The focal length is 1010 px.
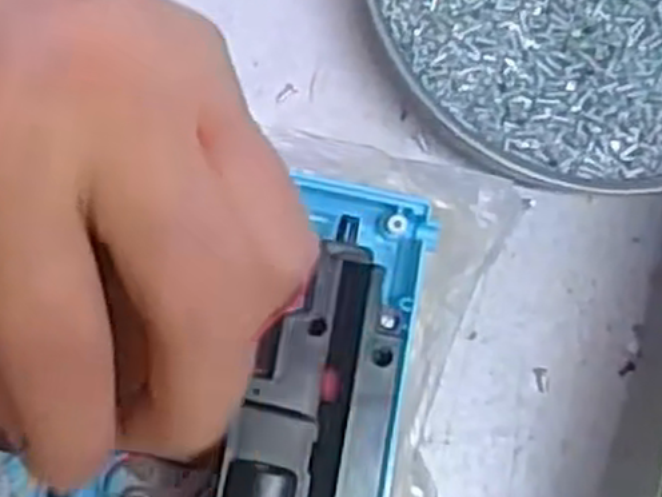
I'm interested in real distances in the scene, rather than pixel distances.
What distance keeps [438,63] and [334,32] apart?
35 millimetres

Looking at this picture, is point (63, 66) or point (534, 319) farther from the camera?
point (534, 319)

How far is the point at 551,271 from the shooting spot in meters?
0.305

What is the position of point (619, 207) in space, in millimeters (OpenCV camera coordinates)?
(84, -13, 307)

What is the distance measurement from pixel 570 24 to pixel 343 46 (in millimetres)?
67

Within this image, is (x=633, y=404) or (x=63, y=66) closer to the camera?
(x=63, y=66)

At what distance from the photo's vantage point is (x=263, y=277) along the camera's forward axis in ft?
0.601

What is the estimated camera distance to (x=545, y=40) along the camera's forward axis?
300 millimetres

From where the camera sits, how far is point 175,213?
0.174m

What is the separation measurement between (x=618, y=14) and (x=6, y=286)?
208mm

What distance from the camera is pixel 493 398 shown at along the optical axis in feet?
0.974

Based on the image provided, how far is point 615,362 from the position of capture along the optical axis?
0.303 metres

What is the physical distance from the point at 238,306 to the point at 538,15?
0.537ft

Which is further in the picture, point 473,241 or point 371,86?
point 371,86

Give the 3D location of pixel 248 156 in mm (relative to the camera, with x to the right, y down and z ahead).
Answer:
(-16, -17, 189)

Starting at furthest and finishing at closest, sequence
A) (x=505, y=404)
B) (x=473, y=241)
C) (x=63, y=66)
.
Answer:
(x=505, y=404) > (x=473, y=241) > (x=63, y=66)

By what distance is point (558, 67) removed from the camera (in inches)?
11.78

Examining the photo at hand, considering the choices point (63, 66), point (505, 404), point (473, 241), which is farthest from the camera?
point (505, 404)

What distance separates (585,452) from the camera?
29.9 centimetres

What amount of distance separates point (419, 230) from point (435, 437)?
66 mm

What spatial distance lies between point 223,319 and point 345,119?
0.136 meters

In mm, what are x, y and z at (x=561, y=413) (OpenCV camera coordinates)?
(64, 45, 299)

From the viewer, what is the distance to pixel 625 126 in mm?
296
